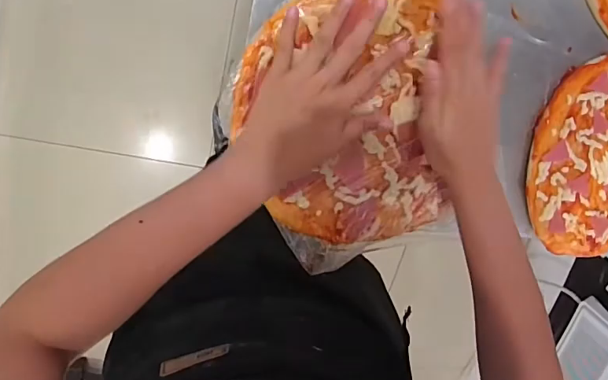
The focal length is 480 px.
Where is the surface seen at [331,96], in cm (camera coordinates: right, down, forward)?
(2.3, -7.3, 37.7)

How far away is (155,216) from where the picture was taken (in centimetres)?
32.4

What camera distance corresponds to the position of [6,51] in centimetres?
103.8

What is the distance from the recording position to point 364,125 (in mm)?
398

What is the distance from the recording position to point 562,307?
125.3 centimetres

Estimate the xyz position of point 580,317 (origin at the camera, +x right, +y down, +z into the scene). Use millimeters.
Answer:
(743, 334, 1093)

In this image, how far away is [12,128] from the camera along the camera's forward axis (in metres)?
1.123

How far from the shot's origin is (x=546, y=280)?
1.370 meters

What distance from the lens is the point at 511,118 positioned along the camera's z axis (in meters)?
0.464

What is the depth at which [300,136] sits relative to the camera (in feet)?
1.232

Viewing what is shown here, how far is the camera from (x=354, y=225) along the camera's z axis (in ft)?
1.521

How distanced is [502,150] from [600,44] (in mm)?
179

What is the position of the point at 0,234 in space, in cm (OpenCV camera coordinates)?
(-89.5, 14.6, 123.2)
